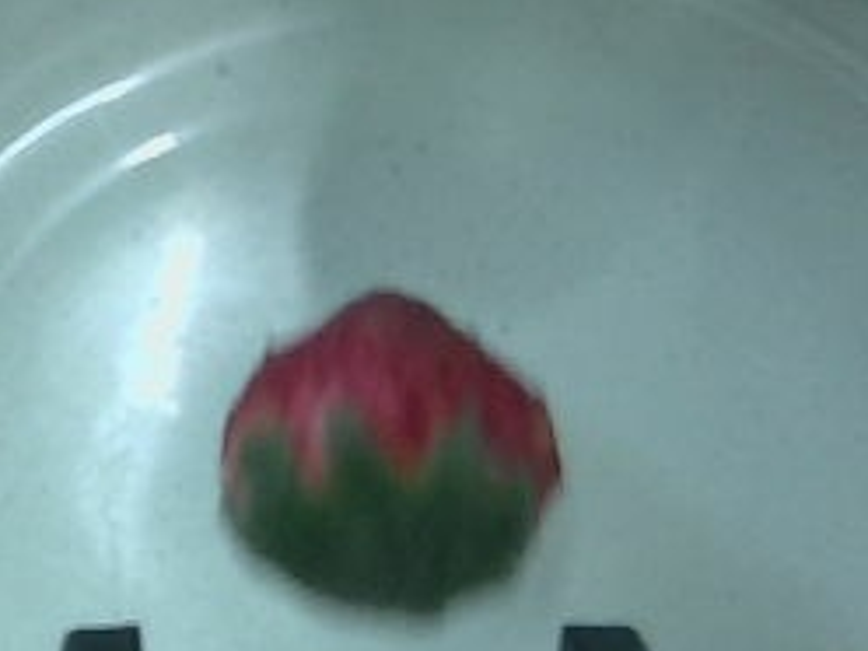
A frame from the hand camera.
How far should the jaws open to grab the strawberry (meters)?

0.035

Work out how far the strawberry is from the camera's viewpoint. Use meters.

0.171

